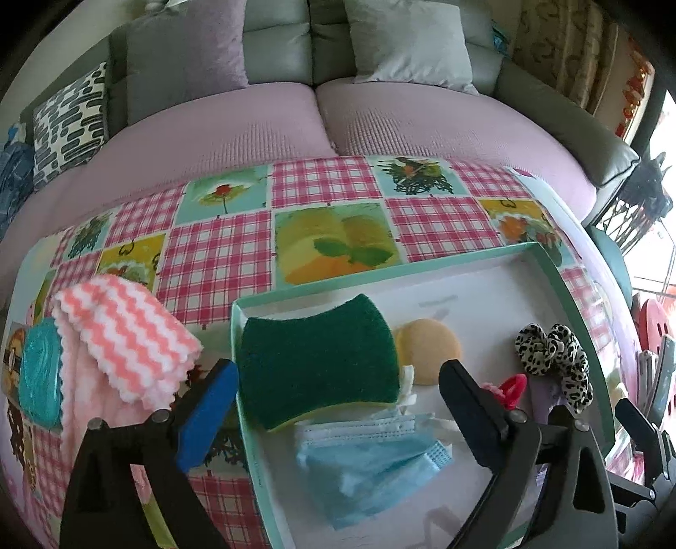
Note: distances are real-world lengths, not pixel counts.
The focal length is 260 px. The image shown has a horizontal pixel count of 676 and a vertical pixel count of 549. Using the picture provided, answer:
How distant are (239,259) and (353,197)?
14.0 cm

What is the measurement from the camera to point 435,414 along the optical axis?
161 millimetres

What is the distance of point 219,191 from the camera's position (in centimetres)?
28.1

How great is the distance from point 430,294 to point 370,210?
0.113m

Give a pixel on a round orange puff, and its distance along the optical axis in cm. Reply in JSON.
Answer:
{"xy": [431, 351], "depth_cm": 16.8}

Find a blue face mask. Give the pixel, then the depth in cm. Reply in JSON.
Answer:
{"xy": [372, 469], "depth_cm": 12.2}

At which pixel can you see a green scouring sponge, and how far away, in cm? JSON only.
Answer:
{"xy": [317, 359], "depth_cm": 15.4}

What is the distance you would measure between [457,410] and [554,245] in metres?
0.299

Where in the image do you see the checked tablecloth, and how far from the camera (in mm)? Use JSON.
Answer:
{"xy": [211, 258], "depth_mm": 233}

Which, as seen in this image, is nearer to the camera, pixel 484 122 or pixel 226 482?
pixel 226 482

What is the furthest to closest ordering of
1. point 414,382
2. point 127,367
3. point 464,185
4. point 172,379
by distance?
point 464,185
point 414,382
point 172,379
point 127,367

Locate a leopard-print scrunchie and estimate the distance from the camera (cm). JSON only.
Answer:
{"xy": [554, 359], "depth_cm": 13.6}

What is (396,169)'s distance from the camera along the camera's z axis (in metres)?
0.304

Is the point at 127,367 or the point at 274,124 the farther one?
the point at 274,124

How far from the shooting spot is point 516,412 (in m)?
0.066

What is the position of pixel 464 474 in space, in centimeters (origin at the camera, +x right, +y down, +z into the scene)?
(9.2, 13.3, 13.5)

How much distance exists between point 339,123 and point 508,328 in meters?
0.466

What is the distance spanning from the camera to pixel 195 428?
0.221ft

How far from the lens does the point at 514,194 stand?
11.54 inches

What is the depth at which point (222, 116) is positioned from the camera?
0.423 meters

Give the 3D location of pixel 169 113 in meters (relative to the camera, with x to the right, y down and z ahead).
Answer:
(-0.457, -0.485, 0.473)

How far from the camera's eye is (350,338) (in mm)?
161
